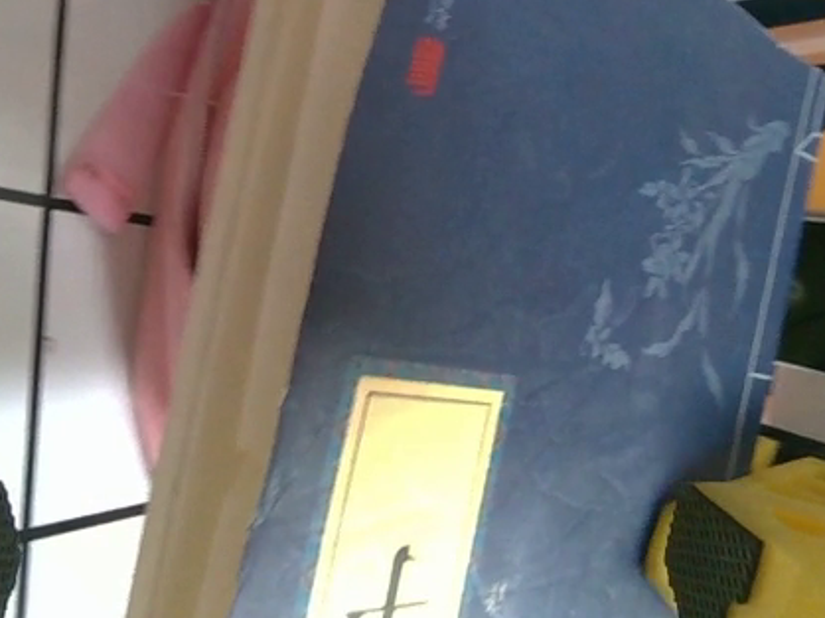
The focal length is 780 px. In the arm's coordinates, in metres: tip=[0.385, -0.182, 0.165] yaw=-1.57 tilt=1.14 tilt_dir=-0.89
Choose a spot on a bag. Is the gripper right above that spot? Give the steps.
Bag: at (147, 133)
Going straight down, the gripper lands at: (305, 515)
Gap right in the picture: about 0.110 m (measured parallel to the ground, though from here the point appears left of the landing spot)
Gap up in the picture: about 0.096 m
Picture right, in the arm's axes = (cos(yaw), sin(yaw)) = (cos(-1.57), sin(-1.57)) = (0.001, -1.000)
Picture up, in the arm's axes = (-sin(yaw), cos(yaw)) = (1.000, 0.001)
Move = gap right * picture right + gap up * picture up = 0.110 * (0.001, -1.000) + 0.096 * (1.000, 0.001) = (0.096, -0.110) m
New position = tip + move = (0.385, -0.182) + (0.096, -0.110) = (0.481, -0.292) m
Distance to move = sqrt(0.096^2 + (-0.110)^2) = 0.146 m
Lined up (within 0.02 m)? 0.146 >= 0.02, so no
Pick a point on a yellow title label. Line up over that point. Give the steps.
Yellow title label: at (393, 528)
Going straight down, the gripper lands at: (305, 515)
Gap right in the picture: about 0.016 m
Gap up in the picture: about -0.004 m
Picture right, in the arm's axes = (cos(yaw), sin(yaw)) = (cos(-1.57), sin(-1.57)) = (0.001, -1.000)
Picture up, in the arm's axes = (-sin(yaw), cos(yaw)) = (1.000, 0.001)
Move = gap right * picture right + gap up * picture up = 0.016 * (0.001, -1.000) + (-0.004) * (1.000, 0.001) = (-0.004, -0.016) m
New position = tip + move = (0.385, -0.182) + (-0.004, -0.016) = (0.381, -0.198) m
Distance to move = sqrt((-0.004)^2 + (-0.016)^2) = 0.016 m
Lined up already (within 0.02 m)? 0.016 < 0.02, so yes
